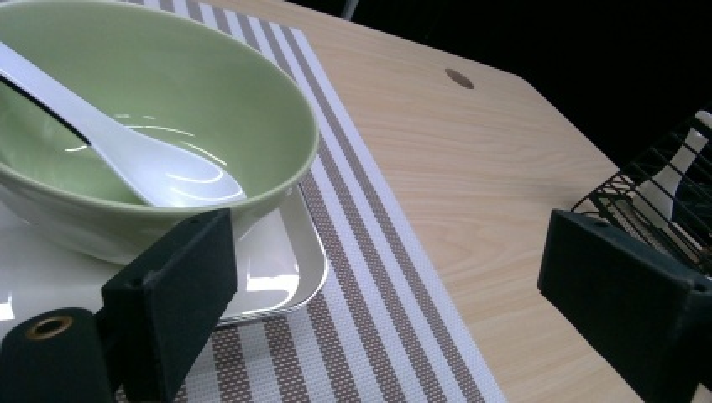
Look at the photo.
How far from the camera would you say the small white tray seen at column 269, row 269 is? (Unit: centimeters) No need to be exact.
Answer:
18 cm, roughly.
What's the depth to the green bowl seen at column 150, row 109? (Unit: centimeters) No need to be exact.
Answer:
About 18 cm.
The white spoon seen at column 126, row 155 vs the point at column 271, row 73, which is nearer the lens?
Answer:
The white spoon seen at column 126, row 155, by the look of it.
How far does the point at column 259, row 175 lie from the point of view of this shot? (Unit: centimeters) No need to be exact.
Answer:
Its depth is about 18 cm.
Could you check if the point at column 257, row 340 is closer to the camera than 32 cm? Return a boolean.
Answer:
true
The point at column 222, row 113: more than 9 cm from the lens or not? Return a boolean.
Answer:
true
